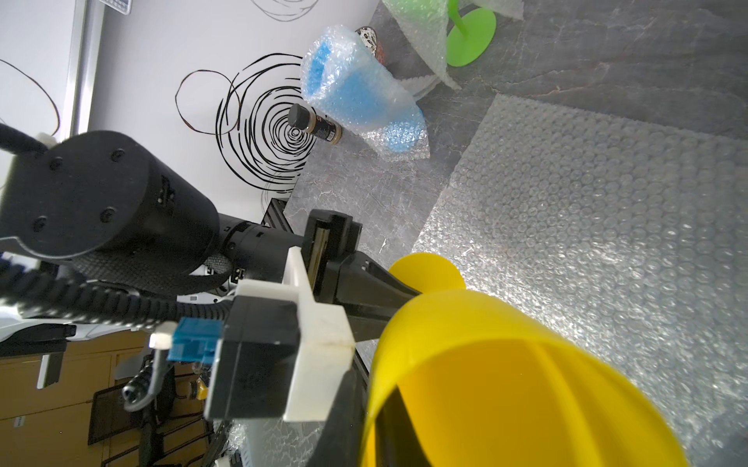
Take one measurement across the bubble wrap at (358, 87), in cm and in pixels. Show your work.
Actual span ≈ 19.1 cm
Edge pixels: (309, 51), (428, 138)
Span in pixels = √((428 - 309)² + (138 - 51)²) = 147 px
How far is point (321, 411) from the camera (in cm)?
8.8
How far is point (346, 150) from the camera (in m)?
0.540
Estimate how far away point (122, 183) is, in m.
0.120
